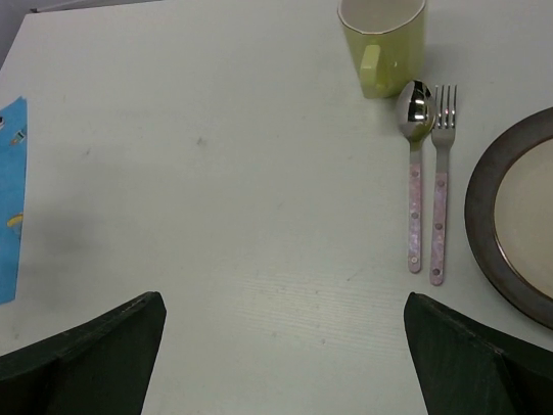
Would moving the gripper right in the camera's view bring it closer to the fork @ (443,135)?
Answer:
Yes
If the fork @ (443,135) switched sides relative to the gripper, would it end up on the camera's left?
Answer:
Yes
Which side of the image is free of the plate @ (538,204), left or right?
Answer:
Left
